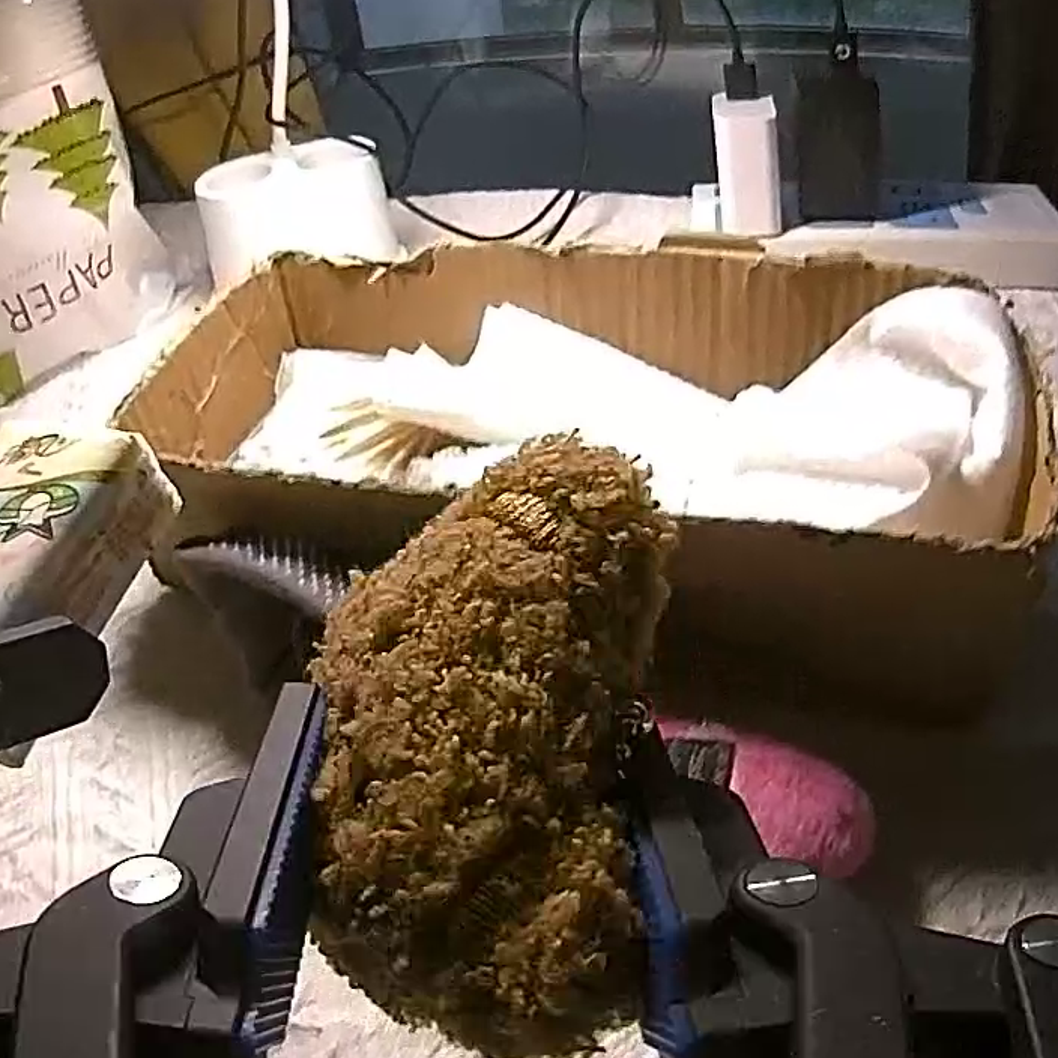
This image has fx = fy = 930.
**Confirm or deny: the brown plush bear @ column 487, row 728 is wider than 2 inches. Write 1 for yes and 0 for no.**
0

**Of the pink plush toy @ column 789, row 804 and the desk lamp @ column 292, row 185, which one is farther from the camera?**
The desk lamp.

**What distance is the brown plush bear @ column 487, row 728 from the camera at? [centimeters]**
Approximately 9.1 centimeters.

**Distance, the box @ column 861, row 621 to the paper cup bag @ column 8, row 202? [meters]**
Roughly 0.391 meters.

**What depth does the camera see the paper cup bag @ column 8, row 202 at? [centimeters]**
It's roughly 38.6 centimeters from the lens.

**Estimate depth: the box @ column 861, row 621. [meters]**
0.192 meters or so.

